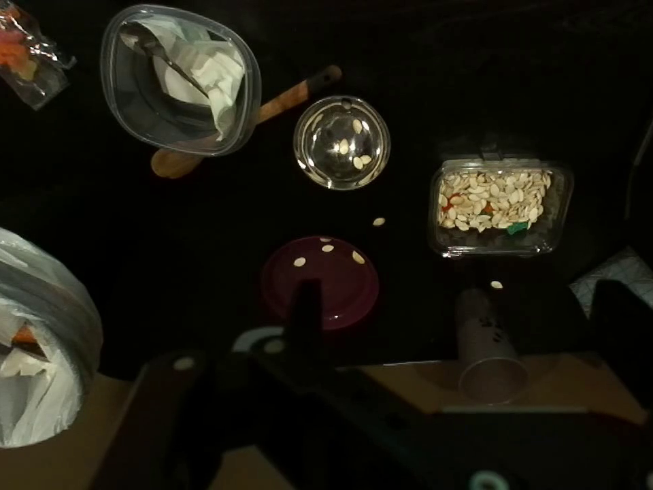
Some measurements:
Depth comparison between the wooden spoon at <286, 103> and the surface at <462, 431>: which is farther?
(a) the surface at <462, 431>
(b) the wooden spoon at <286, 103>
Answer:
(b) the wooden spoon at <286, 103>
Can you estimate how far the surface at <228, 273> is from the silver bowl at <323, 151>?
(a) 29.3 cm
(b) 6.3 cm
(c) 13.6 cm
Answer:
(a) 29.3 cm
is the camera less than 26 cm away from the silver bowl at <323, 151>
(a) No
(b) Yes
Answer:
(a) No
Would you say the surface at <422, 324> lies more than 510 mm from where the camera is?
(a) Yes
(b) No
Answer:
(a) Yes
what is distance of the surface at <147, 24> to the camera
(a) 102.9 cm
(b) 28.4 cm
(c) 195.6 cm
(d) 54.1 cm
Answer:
(d) 54.1 cm
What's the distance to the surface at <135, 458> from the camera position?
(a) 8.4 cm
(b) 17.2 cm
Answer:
(a) 8.4 cm
